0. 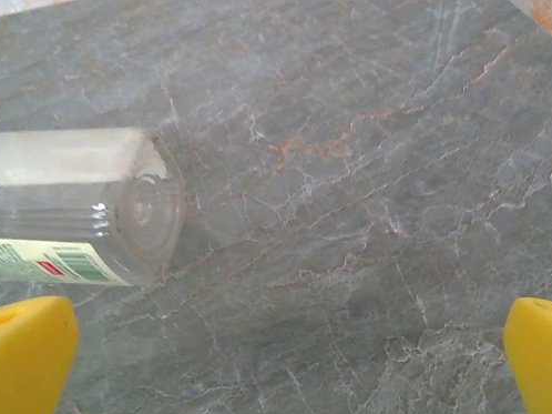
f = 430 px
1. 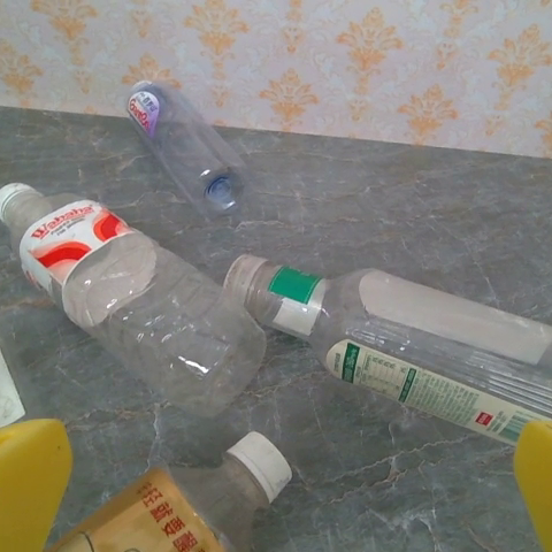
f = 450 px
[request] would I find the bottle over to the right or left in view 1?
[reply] Right.
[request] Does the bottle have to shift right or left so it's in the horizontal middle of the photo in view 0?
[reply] Right.
